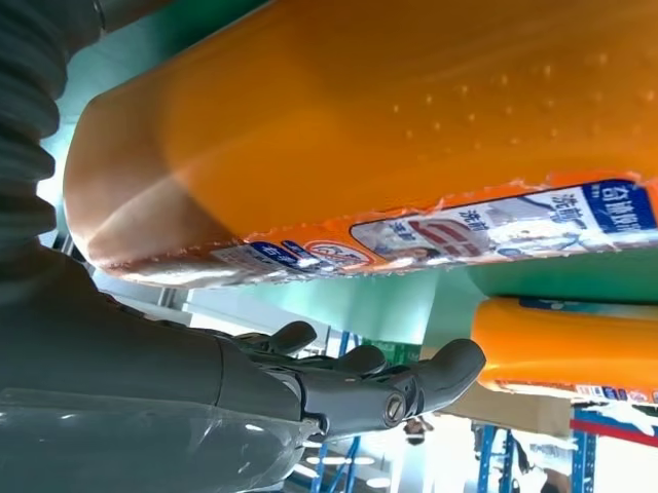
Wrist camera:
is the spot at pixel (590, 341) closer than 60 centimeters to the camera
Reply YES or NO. YES
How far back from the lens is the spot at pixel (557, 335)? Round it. Close to 30 centimeters.
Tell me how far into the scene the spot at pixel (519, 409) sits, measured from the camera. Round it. Depth: 63 centimeters.
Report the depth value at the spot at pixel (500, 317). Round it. The depth is 33 centimeters.
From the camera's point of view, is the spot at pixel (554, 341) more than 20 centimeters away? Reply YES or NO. YES
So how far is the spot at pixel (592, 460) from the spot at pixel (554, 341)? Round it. About 188 centimeters.
